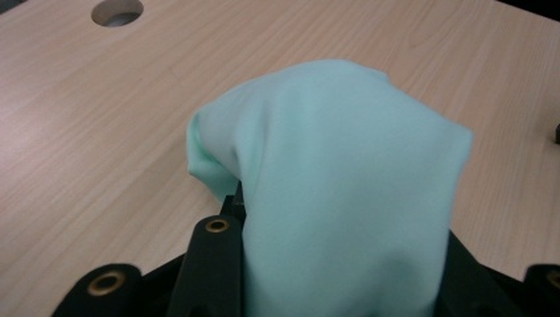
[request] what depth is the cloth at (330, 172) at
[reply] I'd say 68 millimetres.
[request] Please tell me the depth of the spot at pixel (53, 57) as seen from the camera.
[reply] Roughly 249 millimetres from the viewpoint.
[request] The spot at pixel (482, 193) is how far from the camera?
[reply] I'd estimate 199 millimetres.
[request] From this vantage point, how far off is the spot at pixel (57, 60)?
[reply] Depth: 248 millimetres.
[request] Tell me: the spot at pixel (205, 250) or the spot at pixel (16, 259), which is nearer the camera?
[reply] The spot at pixel (205, 250) is closer.
